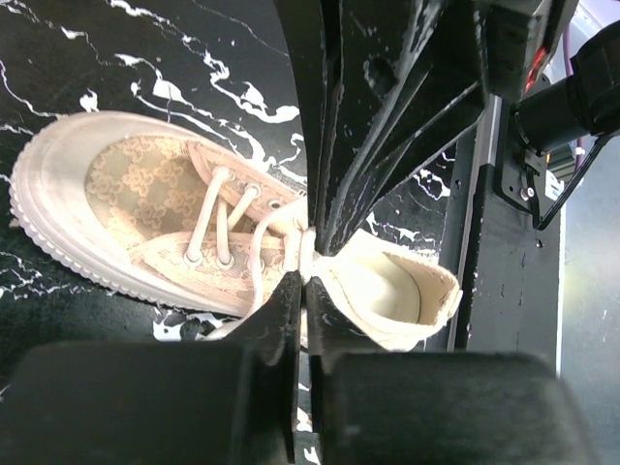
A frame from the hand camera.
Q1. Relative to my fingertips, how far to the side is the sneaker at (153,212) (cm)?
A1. 8.2cm to the left

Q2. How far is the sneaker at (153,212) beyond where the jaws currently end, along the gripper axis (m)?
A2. roughly 0.055m

